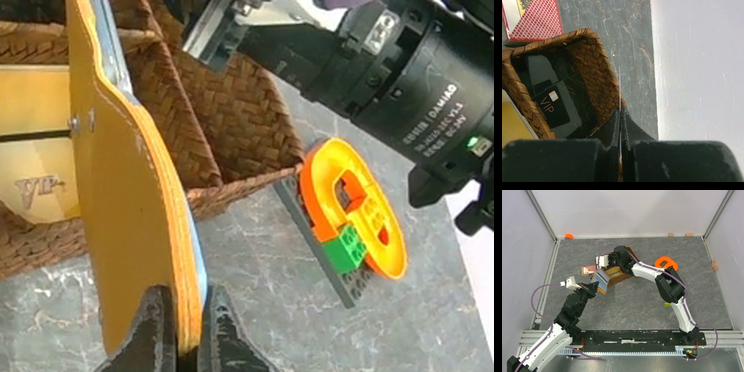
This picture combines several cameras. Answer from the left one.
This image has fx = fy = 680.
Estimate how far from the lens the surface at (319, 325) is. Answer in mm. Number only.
545

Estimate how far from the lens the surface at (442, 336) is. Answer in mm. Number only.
733

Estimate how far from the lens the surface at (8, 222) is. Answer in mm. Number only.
248

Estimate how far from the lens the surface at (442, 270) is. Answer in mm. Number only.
812

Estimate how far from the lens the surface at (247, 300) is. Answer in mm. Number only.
481

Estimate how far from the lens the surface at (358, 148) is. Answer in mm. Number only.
755

